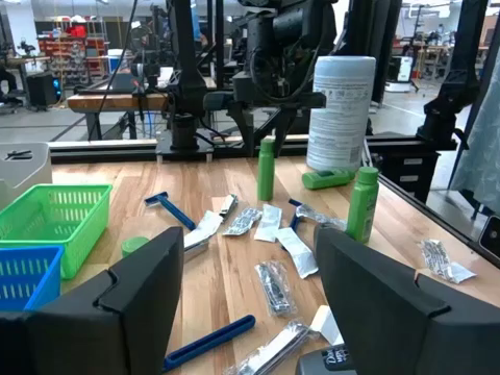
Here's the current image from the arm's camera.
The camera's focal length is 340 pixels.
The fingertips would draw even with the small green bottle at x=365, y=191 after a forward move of 28.0 cm.
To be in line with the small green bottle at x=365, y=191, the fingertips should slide 15.7 cm to the right.
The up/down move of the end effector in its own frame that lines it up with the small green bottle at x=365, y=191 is 8.1 cm down.
